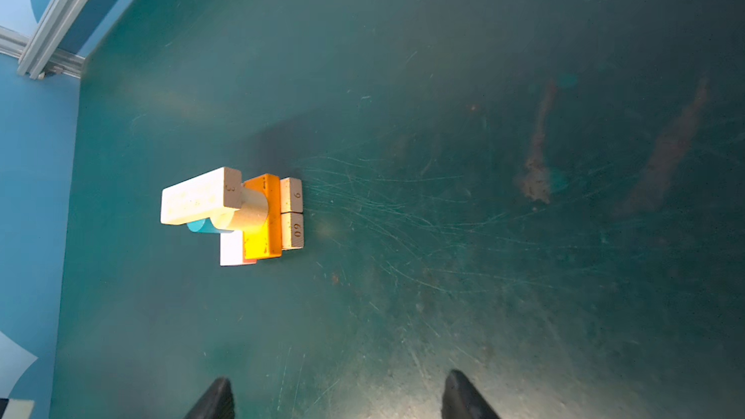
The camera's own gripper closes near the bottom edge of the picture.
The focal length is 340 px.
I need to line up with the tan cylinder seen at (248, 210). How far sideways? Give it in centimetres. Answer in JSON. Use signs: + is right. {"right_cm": -5.3}
